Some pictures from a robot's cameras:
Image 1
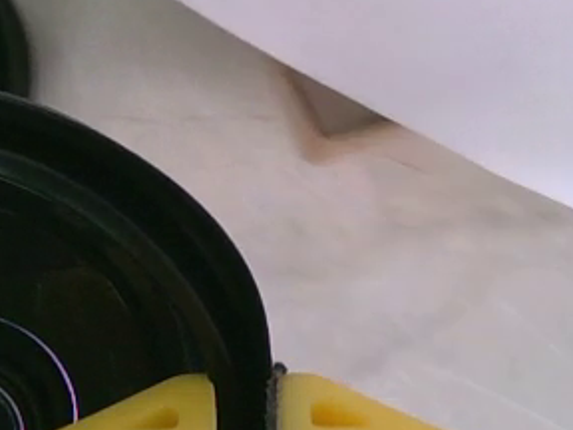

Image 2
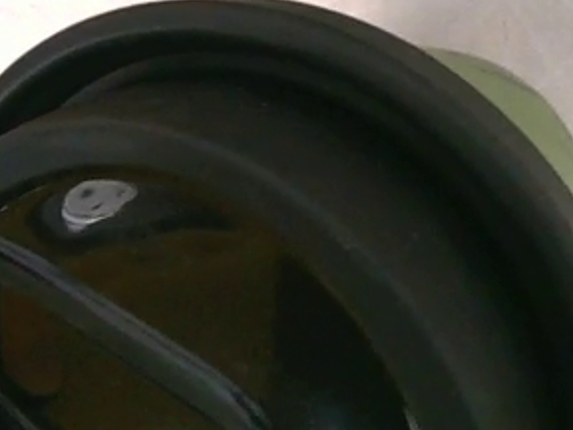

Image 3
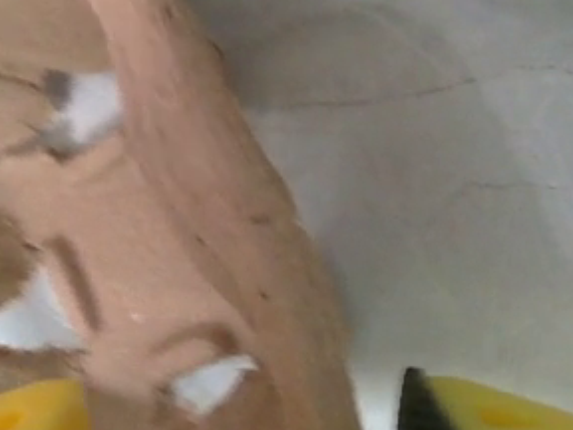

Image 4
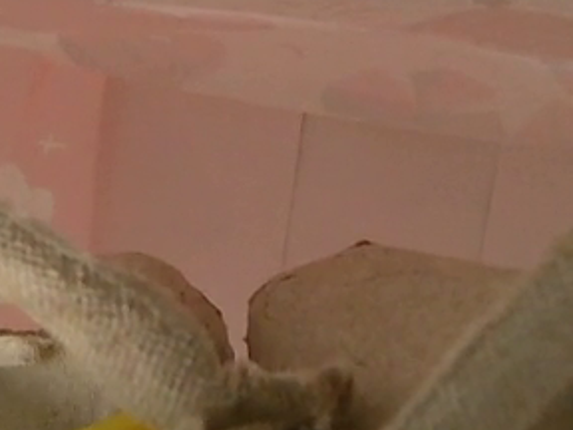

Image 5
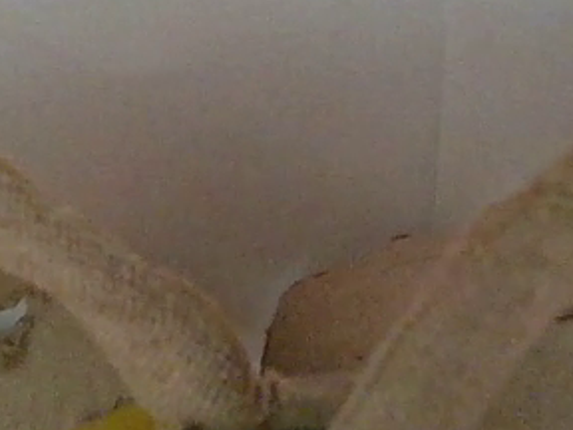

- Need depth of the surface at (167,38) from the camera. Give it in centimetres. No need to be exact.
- 8 cm
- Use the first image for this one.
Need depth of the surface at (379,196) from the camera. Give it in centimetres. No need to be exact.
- 25 cm
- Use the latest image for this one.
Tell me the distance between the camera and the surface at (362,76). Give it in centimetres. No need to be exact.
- 9 cm
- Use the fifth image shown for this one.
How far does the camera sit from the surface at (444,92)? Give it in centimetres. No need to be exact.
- 9 cm
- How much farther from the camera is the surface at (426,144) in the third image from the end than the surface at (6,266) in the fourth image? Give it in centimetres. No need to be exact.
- 5 cm
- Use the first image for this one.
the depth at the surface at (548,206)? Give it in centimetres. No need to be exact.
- 25 cm
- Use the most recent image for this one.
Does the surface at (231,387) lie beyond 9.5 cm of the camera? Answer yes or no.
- No
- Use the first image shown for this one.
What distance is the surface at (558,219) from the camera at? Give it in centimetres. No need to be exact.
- 25 cm
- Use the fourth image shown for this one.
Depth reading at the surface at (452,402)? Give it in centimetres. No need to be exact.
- 6 cm
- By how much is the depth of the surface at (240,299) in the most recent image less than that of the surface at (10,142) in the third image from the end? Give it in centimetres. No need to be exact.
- 3 cm
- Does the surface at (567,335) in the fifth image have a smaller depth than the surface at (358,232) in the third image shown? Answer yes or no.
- Yes
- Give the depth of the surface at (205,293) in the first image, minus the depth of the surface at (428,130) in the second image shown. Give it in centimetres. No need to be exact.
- 2 cm
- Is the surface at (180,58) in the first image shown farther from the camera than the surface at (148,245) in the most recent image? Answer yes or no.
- Yes
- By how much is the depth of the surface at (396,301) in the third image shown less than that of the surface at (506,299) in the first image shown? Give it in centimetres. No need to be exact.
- 13 cm
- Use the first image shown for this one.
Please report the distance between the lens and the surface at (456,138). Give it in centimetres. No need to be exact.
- 19 cm
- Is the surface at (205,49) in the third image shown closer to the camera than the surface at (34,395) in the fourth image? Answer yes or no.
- Yes
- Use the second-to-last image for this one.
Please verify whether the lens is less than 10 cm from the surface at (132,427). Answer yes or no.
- Yes
